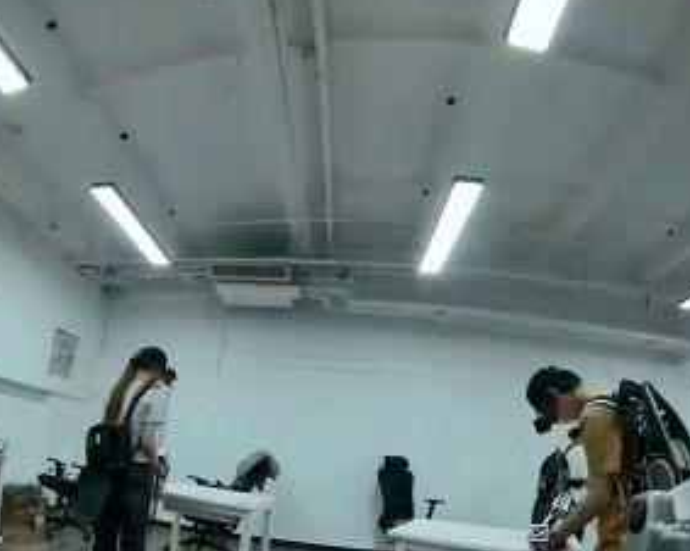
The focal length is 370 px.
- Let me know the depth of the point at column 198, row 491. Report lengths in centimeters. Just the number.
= 194.7
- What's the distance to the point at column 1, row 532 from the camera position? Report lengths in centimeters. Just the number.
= 163.8
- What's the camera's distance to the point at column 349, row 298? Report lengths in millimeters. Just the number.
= 3944
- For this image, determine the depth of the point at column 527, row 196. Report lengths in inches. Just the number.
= 141.2
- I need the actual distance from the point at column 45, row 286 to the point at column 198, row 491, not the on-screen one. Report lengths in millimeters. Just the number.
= 2888
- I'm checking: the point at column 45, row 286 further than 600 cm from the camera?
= No.
